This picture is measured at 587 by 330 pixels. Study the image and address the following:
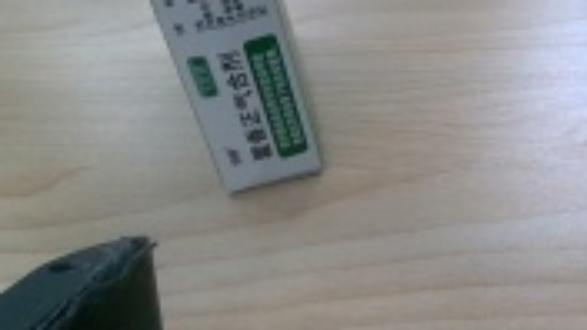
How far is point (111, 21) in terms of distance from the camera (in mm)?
318

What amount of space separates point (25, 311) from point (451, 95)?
0.577 feet

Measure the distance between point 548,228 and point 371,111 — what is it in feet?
0.25

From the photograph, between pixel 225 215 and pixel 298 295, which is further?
pixel 225 215

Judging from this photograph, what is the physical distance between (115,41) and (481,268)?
18.8cm

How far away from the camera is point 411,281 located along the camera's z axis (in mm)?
171

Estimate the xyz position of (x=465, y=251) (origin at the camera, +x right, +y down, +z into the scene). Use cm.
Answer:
(4.2, 2.1, 17.5)

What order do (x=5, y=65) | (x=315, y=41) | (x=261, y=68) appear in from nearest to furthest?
(x=261, y=68) → (x=315, y=41) → (x=5, y=65)

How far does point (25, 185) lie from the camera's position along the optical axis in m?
0.23

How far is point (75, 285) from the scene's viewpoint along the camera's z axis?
0.08 meters

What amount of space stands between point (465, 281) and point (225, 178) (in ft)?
0.24

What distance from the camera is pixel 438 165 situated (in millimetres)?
204

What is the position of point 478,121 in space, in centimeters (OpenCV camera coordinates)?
(5.6, -1.3, 21.7)

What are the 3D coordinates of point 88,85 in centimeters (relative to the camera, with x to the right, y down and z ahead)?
(-6.9, -2.7, 27.9)

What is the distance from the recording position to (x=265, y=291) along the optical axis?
0.18 m

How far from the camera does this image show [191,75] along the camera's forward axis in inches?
7.38

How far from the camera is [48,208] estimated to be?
22.4 cm

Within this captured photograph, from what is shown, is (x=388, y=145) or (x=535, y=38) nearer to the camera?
(x=388, y=145)

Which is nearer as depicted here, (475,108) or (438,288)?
(438,288)

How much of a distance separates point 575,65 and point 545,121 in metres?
0.03

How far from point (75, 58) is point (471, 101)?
0.501 ft

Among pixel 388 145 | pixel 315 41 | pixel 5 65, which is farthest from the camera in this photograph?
pixel 5 65

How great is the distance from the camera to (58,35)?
0.32 metres
